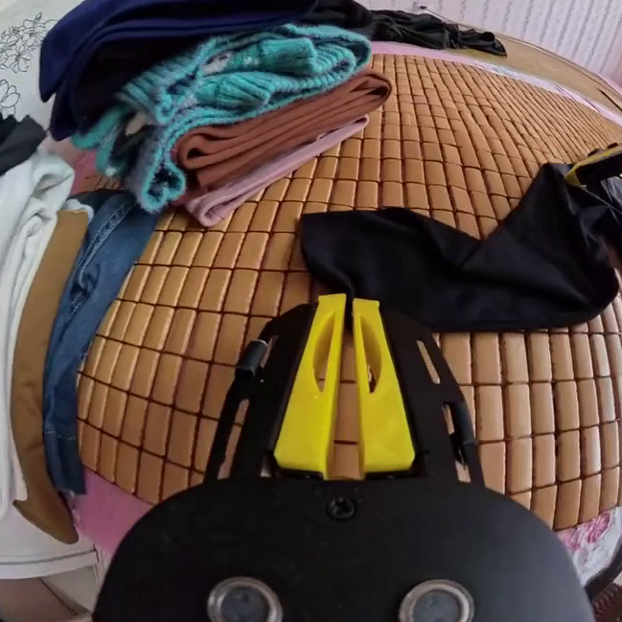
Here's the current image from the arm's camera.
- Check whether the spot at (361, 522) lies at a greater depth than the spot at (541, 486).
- nope
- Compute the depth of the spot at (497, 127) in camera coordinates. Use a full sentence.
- The spot at (497, 127) sits 32.2 centimeters from the camera.
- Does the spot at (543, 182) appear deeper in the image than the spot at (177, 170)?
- yep
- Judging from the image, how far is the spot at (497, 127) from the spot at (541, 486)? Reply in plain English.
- Straight-line distance, the spot at (497, 127) to the spot at (541, 486): 51.8 centimeters.
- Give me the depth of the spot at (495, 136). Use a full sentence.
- The camera sees the spot at (495, 136) at a depth of 31.1 centimeters.
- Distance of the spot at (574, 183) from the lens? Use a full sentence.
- The range from the camera to the spot at (574, 183) is 24.0 centimeters.
